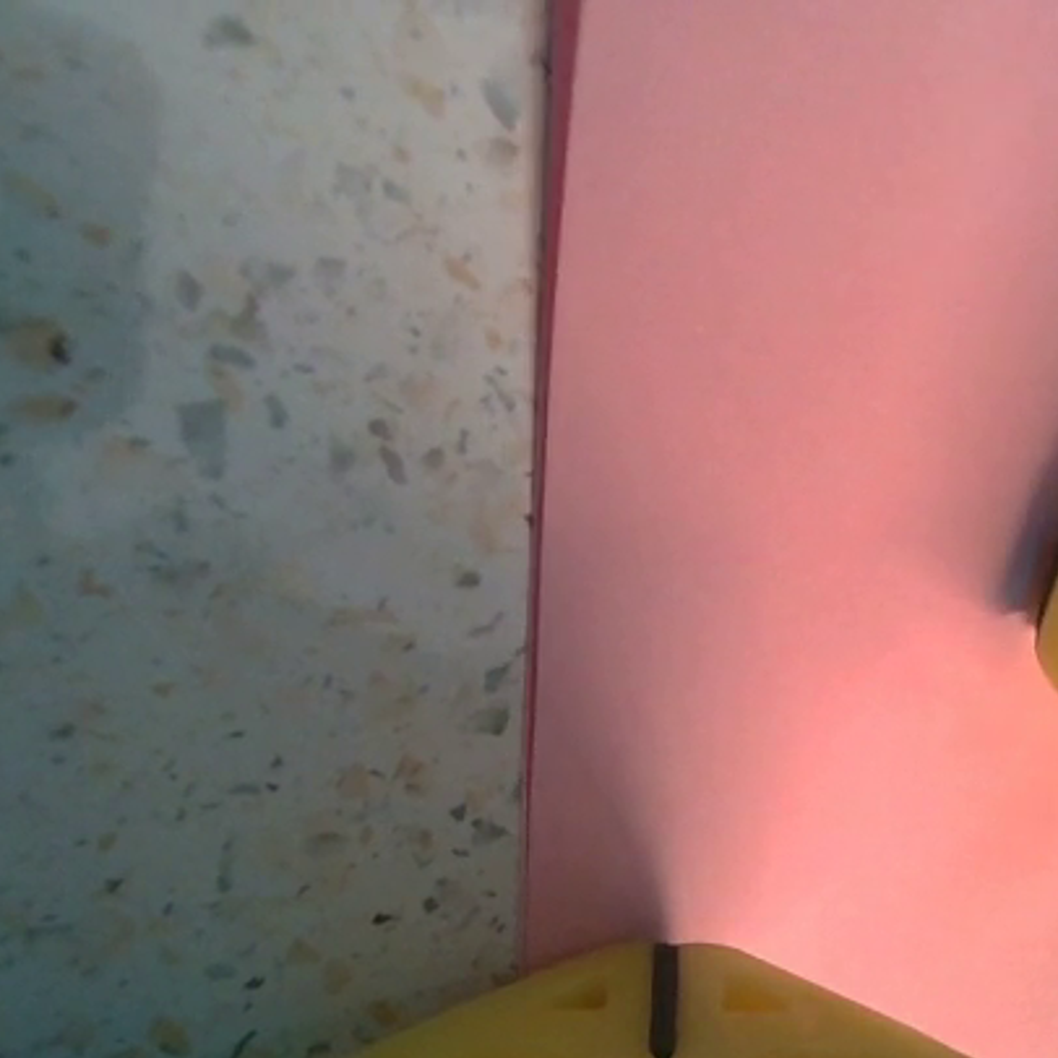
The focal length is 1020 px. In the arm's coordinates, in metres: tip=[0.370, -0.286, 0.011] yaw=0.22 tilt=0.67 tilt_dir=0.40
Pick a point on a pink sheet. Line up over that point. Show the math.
Pink sheet: pixel (921, 274)
Spot straight below the gripper: (651, 984)
Error right in the picture: about 0.028 m
Error up in the picture: about 0.062 m
Picture right, in the arm's axes = (cos(yaw), sin(yaw)) = (cos(0.22), sin(0.22)) = (0.976, 0.218)
Picture up, in the arm's axes = (-sin(yaw), cos(yaw)) = (-0.218, 0.976)
Move = error right * picture right + error up * picture up = 0.028 * (0.976, 0.218) + 0.062 * (-0.218, 0.976) = (0.014, 0.067) m
Goal = tip + move = (0.370, -0.286) + (0.014, 0.067) = (0.384, -0.219) m
Distance to move = sqrt(0.014^2 + 0.067^2) = 0.068 m
Already lined up (within 0.02 m)? 0.068 >= 0.02, so no
